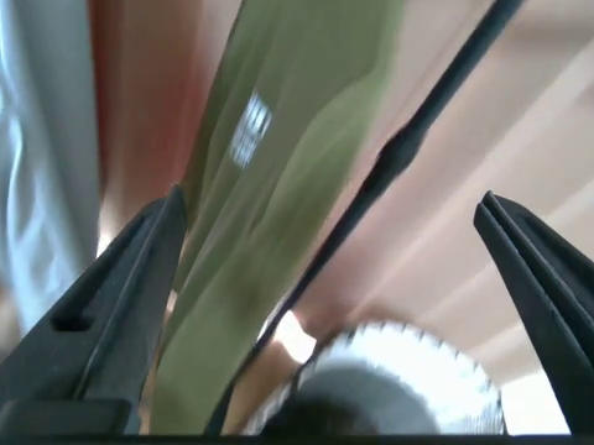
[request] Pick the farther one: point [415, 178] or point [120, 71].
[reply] Point [415, 178].
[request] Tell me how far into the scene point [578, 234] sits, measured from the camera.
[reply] Approx. 72.9cm.
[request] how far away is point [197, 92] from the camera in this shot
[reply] Approx. 62.5cm.
